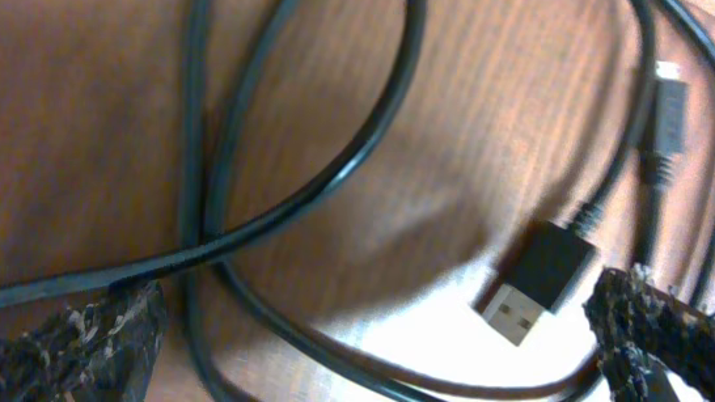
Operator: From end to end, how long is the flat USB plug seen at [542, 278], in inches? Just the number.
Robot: 1.4
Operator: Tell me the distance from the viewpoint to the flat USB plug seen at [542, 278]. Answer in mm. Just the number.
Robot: 116
